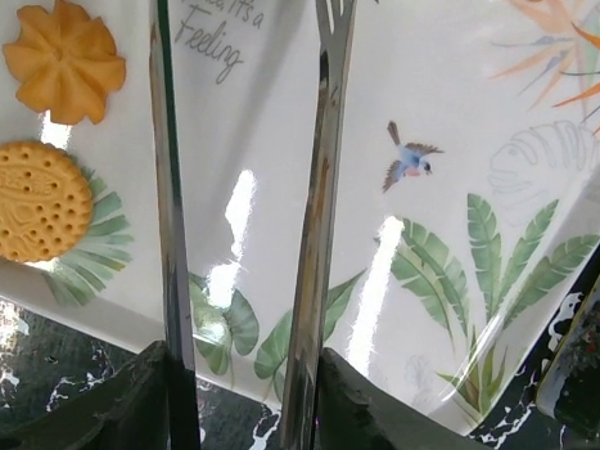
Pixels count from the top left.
**If the gripper visits the orange cookie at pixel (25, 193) and then comes home, is the outward part of the trip rightward as seen from the wrist camera?**
No.

**Which half of the frame is the better place to drop a tool that must not touch the orange cookie, left or right?**
Right.

